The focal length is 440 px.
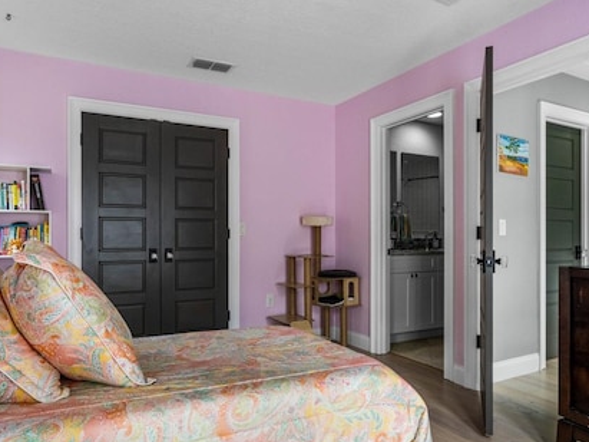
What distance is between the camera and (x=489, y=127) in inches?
97.9

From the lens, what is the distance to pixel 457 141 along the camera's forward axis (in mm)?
3345

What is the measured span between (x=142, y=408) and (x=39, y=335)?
15.5 inches

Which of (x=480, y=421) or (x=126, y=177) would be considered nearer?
(x=480, y=421)

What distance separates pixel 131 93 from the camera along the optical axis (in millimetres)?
3762

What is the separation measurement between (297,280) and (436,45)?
2476 mm

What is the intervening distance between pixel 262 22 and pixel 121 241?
2079 millimetres

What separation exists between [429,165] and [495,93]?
7.35 feet

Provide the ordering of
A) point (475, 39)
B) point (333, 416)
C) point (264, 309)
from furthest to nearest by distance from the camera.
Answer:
point (264, 309), point (475, 39), point (333, 416)

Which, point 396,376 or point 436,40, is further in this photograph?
point 436,40

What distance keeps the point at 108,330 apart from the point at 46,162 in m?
2.55

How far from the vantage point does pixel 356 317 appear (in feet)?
14.6

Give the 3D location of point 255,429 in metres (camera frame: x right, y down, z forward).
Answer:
(-0.12, 0.66, 1.37)

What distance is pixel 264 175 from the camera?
4390mm

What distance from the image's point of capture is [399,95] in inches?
154

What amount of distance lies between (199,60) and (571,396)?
3.31 metres

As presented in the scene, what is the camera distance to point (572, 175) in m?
4.00

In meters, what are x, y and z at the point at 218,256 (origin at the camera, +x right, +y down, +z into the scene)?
(-0.72, 0.34, 4.12)

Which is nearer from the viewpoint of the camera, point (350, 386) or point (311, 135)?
point (350, 386)

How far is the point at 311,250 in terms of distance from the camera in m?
4.67

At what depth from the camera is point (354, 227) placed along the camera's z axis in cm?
448

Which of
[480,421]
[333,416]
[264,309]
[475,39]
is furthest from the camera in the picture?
[264,309]

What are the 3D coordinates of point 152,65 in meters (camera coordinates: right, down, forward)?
(-1.18, -1.28, 3.65)
